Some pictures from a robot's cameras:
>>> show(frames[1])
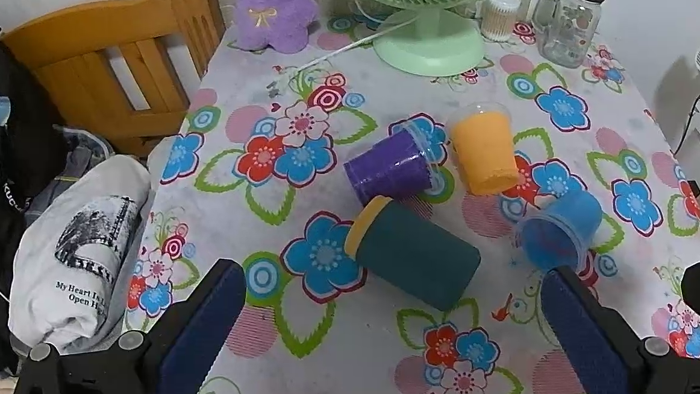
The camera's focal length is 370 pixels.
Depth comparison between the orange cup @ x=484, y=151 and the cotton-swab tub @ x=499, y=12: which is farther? the cotton-swab tub
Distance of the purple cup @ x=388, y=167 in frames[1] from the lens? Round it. 35 cm
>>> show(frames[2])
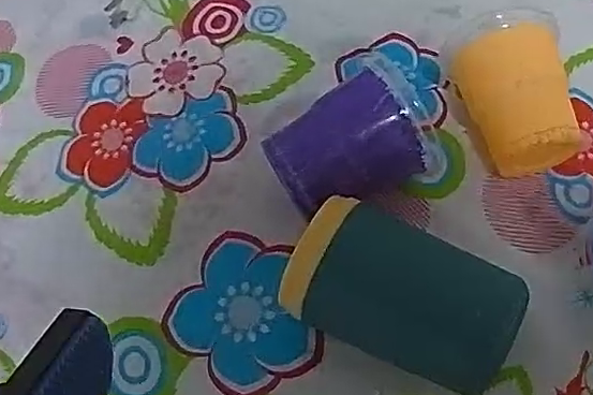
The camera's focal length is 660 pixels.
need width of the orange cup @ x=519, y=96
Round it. 6 cm
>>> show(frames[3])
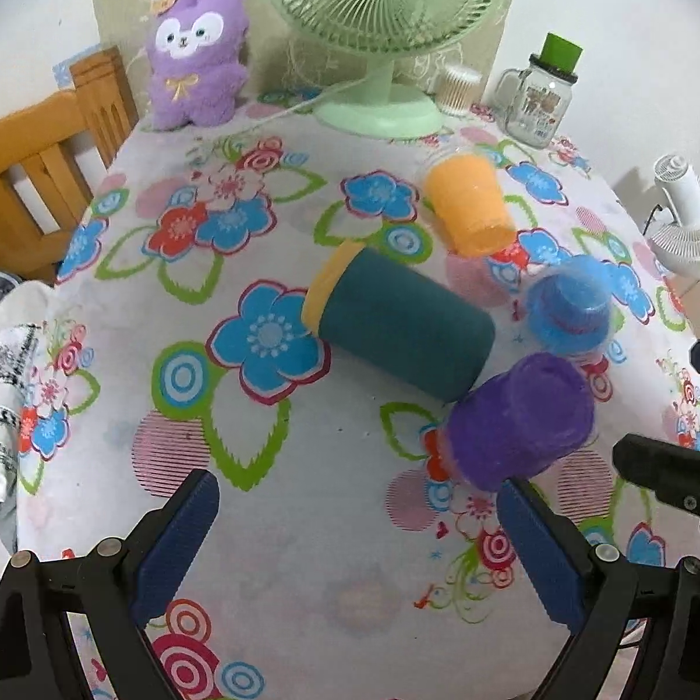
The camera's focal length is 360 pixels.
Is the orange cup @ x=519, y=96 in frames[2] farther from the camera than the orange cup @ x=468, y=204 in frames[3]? yes
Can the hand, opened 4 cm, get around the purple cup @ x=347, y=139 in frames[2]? no
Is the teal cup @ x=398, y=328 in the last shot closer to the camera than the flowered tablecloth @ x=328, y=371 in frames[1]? yes
